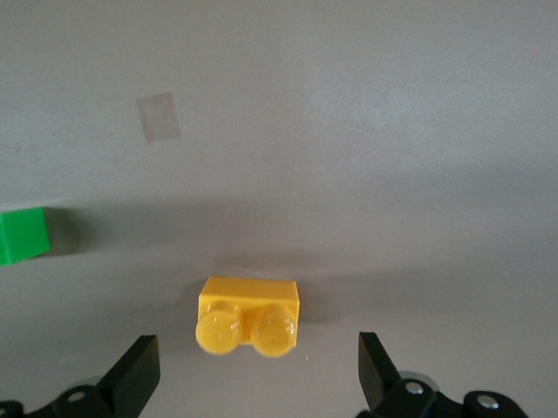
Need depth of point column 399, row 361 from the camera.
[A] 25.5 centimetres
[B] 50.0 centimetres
[A] 25.5 centimetres
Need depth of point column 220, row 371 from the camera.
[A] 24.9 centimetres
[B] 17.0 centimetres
[A] 24.9 centimetres
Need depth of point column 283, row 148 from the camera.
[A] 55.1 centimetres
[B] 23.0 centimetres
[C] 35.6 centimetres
[B] 23.0 centimetres
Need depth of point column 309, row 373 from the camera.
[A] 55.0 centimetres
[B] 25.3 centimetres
[B] 25.3 centimetres
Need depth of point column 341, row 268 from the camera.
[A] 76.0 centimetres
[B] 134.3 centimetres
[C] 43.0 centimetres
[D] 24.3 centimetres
[D] 24.3 centimetres
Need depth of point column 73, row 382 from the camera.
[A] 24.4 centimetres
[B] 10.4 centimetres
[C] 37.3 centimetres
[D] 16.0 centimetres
[A] 24.4 centimetres
